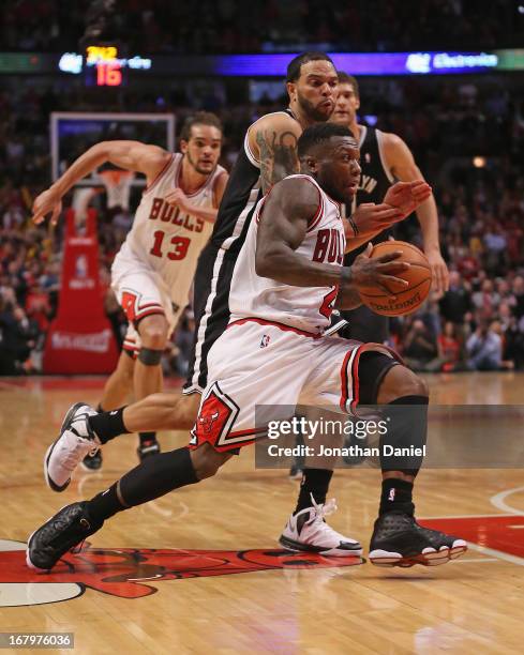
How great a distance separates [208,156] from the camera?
7.16 metres

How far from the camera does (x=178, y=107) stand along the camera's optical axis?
25469mm

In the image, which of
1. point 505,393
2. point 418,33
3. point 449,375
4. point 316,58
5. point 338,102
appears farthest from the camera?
point 418,33

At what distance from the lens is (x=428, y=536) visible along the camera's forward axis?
4.20 meters

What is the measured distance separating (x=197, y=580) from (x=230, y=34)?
71.5 feet

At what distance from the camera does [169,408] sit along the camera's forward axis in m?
5.13

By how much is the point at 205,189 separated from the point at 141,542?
303 cm

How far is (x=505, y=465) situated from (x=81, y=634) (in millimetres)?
4672

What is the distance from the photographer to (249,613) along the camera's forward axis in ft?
12.4

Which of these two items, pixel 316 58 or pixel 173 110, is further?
pixel 173 110

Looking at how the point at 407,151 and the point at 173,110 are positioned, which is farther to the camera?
the point at 173,110

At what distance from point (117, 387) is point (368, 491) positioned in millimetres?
1920

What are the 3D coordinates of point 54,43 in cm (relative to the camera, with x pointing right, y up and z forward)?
(-422, 577, 2348)

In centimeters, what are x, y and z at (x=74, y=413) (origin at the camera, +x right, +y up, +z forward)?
(-84, -39, 522)

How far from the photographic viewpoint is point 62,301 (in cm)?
1552

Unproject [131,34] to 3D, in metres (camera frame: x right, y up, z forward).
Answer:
(-2.77, 6.21, 24.53)

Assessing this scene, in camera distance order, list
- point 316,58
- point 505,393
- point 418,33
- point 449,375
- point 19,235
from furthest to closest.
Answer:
point 418,33 > point 19,235 > point 449,375 > point 505,393 > point 316,58

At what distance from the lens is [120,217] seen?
820 inches

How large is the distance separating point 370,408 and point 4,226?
1707 cm

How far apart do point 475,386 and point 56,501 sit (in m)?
8.60

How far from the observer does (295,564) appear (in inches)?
180

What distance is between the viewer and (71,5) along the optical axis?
24.1 meters

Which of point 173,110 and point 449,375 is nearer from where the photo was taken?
point 449,375
